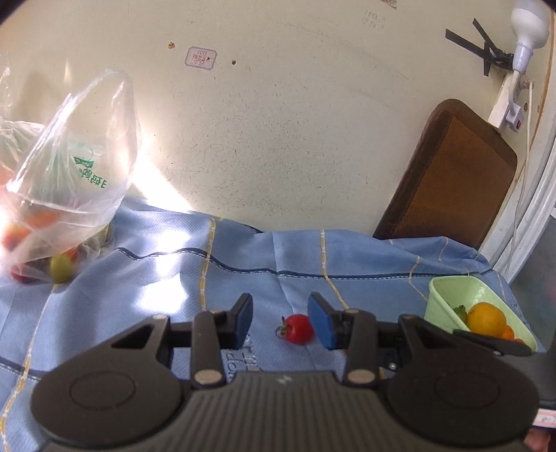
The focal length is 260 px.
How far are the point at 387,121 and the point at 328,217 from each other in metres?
0.171

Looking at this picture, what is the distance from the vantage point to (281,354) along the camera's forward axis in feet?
0.649

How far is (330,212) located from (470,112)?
0.297 metres

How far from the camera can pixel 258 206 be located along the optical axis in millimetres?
357

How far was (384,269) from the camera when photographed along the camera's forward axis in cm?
35.8

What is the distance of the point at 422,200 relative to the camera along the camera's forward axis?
38.7 cm

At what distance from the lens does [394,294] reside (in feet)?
1.063

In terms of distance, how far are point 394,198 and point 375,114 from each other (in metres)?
0.136

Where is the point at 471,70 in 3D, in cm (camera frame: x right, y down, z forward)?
(31.9, -28.8, 28.2)

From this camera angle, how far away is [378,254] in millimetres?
348

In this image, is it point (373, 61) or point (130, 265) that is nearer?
point (130, 265)

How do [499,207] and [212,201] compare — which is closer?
[212,201]

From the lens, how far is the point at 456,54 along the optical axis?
264 millimetres

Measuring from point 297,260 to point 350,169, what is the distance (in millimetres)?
152

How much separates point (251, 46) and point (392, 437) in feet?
1.081

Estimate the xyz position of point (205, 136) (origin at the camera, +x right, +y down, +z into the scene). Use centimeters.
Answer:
(-9.4, -12.4, 28.4)

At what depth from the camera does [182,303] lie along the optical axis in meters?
0.205

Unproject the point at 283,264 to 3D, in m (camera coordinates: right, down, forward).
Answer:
(-0.002, 0.030, 0.310)

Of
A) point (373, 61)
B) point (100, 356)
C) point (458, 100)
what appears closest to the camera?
point (100, 356)

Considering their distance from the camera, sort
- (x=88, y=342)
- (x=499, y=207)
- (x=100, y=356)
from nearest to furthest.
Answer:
(x=100, y=356) < (x=88, y=342) < (x=499, y=207)

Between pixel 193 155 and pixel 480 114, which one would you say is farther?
pixel 480 114

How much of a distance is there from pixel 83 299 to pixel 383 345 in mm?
217

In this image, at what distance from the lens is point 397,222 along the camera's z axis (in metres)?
0.405
